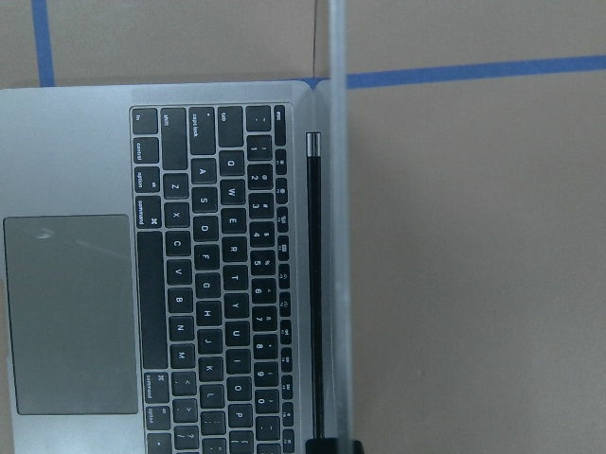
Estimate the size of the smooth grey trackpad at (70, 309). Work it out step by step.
Actual size ≈ 13.5 cm
Edges: (66, 217), (76, 413)
Apparent size = √((76 − 66)² + (413 − 217)²) = 196 px
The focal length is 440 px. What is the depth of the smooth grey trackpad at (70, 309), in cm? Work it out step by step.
Distance from the camera = focal length × actual size ÷ apparent size = 440 × 13.5 ÷ 196 = 30.3 cm
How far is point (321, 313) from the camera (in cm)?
29.2
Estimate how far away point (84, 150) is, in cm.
28.8
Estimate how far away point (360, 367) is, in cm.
31.2
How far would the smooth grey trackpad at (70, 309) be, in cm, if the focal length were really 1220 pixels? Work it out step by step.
Distance from the camera = focal length × actual size ÷ apparent size = 1220 × 13.5 ÷ 196 = 84.0 cm
